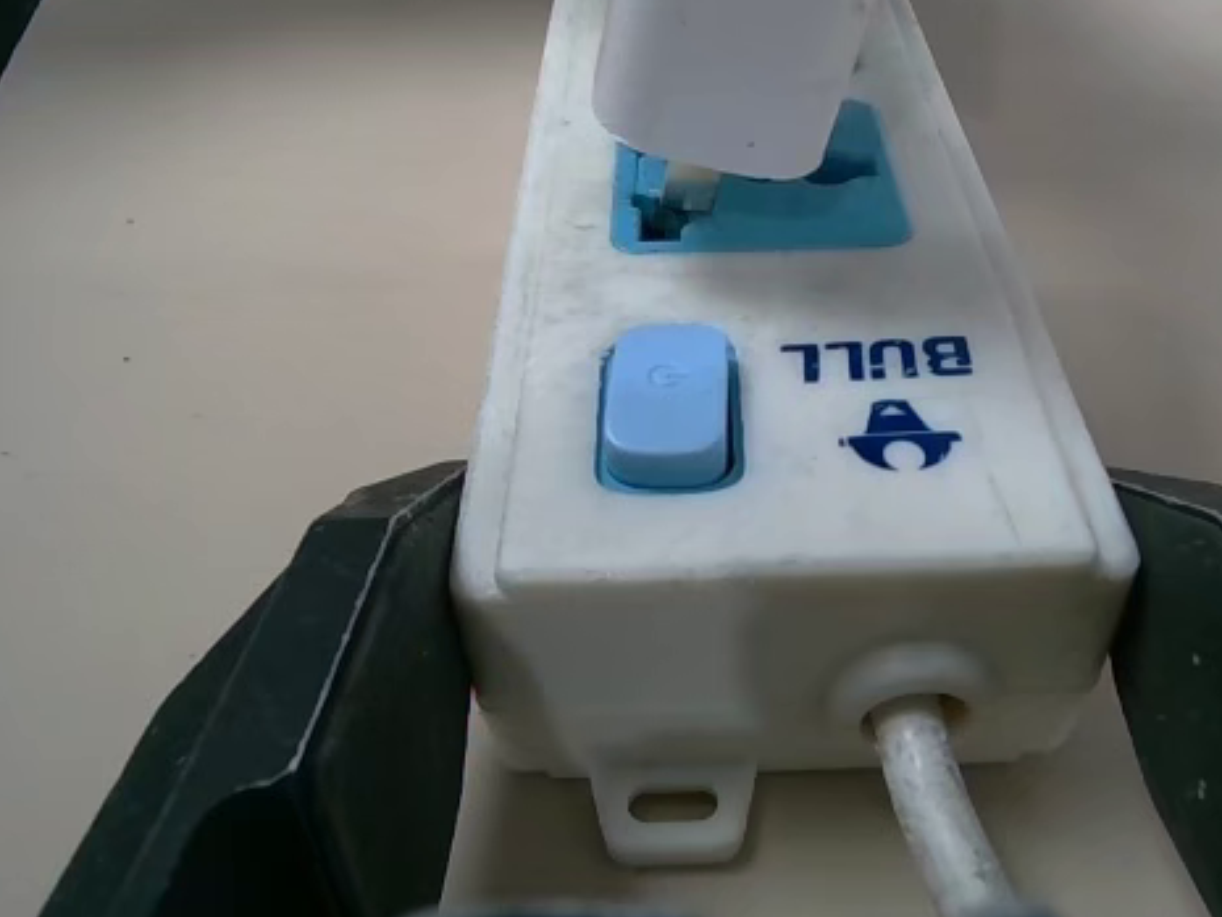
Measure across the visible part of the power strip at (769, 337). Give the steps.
True size ≈ 5.5 cm
Endpoints: (478, 436), (1011, 255)
Size in pixels = sqrt((1011 - 478)^2 + (436 - 255)^2) = 563 px
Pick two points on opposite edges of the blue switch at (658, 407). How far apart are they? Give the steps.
True size ≈ 1.0 cm
Endpoints: (603, 407), (729, 407)
Size in pixels = 729 - 603 = 126 px
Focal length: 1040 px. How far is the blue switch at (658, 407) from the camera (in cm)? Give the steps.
Distance = focal length * true size / size in pixels = 1040 * 1.0 / 126 = 8.3 cm
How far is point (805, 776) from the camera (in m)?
0.102
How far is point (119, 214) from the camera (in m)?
0.167
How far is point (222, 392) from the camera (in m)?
0.138
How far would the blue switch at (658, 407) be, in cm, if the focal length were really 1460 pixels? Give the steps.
Distance = focal length * true size / size in pixels = 1460 * 1.0 / 126 = 11.6 cm
